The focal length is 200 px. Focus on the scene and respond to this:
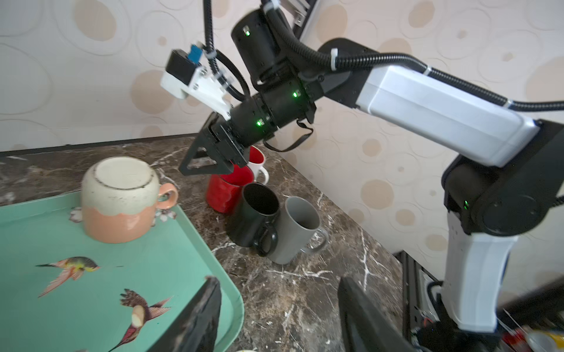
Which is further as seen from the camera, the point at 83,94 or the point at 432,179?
the point at 432,179

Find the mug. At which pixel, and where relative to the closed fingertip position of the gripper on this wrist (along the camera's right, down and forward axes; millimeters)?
[122,198], offset (-202, -24, 161)

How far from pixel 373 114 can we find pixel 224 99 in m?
0.19

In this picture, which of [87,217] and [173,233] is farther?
[173,233]

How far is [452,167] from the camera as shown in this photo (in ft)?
0.95

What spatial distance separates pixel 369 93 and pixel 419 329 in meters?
0.49

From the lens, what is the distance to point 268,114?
26.1 centimetres

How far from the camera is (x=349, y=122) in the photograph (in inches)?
27.02

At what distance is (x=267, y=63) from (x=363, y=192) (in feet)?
1.98

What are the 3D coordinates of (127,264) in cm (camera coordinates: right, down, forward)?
(-21.8, 11.8, 28.1)

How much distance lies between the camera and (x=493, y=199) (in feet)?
0.74

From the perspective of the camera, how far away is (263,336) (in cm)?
30.2

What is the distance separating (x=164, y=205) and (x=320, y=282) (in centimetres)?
34.7

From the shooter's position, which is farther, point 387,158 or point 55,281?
point 387,158

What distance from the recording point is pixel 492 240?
0.850ft

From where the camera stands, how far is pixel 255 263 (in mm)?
383

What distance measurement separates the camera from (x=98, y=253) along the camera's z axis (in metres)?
0.28

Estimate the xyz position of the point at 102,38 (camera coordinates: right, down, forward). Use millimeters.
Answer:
(-315, -229, 350)
